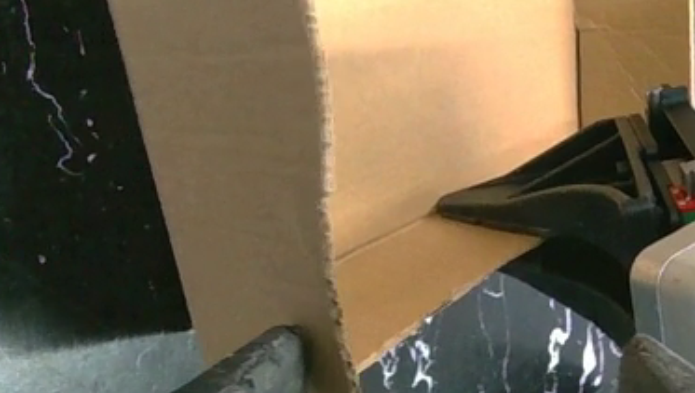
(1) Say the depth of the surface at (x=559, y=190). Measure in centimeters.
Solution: 26.6
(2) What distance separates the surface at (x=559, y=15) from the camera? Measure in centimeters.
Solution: 40.0
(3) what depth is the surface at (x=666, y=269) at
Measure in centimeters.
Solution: 17.4
